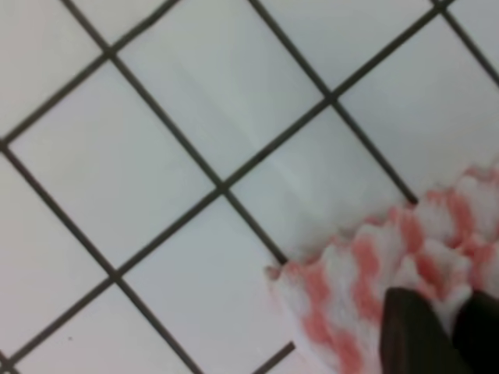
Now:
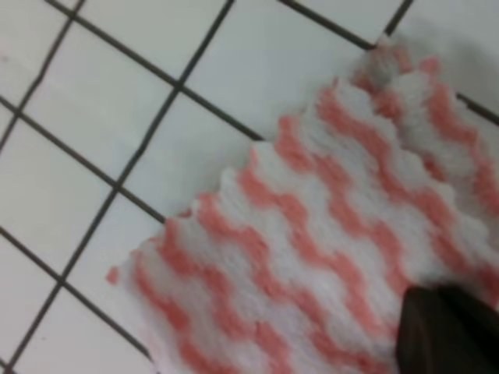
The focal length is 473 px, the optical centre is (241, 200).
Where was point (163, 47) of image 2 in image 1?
[325, 49]
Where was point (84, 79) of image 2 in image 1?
[218, 48]
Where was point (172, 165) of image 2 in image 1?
[297, 185]
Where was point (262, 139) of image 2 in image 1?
[409, 190]
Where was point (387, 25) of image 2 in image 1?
out of view
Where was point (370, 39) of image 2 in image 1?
out of view
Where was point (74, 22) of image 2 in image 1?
out of view
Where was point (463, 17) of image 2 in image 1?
out of view
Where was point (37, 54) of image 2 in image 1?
out of view
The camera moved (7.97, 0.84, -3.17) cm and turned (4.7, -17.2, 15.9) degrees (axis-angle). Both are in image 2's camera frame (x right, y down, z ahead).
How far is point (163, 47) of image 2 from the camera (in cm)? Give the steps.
Match in image 1: (325, 49)
Lens distortion: small
Without the rotation = (325, 49) rotated by (-4.7, 17.2, -15.9) degrees = (434, 40)
Parallax in x = 434 - 163 = 271 px
Pixels from centre = 434 - 241 = 193 px
Depth = (focal length × move right - pixels from centre × move ahead) / parallax = (473 × 7.97 - 193 × (-3.17)) / 271 = (3769.81 - (-611.81)) / 271 = 4381.62 / 271 = 16.2 cm
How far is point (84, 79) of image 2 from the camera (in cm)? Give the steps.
Match in image 1: (218, 48)
Lens distortion: small
Without the rotation = (218, 48) rotated by (-4.7, 17.2, -15.9) degrees = (324, 80)
Parallax in x = 324 - 84 = 240 px
Pixels from centre = 324 - 241 = 83 px
Depth = (focal length × move right - pixels from centre × move ahead) / parallax = (473 × 7.97 - 83 × (-3.17)) / 240 = (3769.81 - (-263.11)) / 240 = 4032.92 / 240 = 16.8 cm
